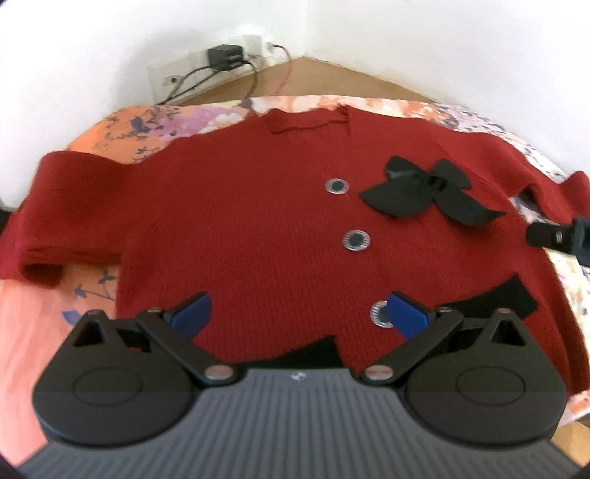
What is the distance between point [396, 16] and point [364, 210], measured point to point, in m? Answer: 0.481 meters
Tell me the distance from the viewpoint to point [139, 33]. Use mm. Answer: 304 millimeters
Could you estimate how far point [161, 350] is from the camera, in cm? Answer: 6.9 centimeters
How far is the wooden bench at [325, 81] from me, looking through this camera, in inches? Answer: 20.6 inches
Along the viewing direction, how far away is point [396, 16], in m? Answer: 0.427 meters
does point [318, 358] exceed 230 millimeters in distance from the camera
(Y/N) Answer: N
